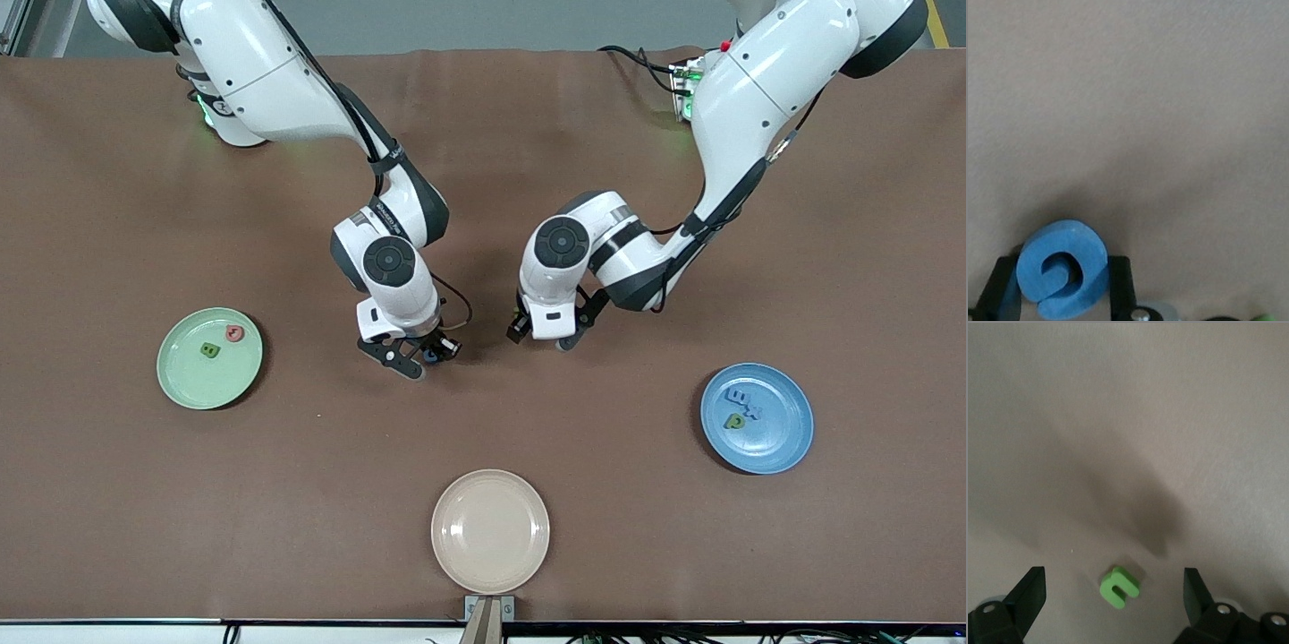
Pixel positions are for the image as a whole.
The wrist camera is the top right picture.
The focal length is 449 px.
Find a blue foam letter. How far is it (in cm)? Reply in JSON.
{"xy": [1063, 268], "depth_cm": 14.7}
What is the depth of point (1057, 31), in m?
0.152
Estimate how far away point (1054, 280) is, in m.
0.146
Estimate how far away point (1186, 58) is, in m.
0.150
